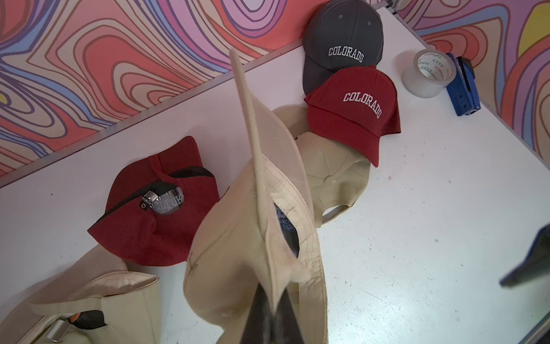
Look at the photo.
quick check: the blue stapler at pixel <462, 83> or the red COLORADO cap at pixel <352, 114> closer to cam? The red COLORADO cap, by the look of it.
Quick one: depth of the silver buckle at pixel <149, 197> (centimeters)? I'd estimate 36.8 cm.
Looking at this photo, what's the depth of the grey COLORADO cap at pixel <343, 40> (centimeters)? That's 46.7 cm.
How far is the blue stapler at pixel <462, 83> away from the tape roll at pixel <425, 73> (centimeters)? approx 8.4 cm
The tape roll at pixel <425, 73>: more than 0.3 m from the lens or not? Yes
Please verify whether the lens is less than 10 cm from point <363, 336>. No
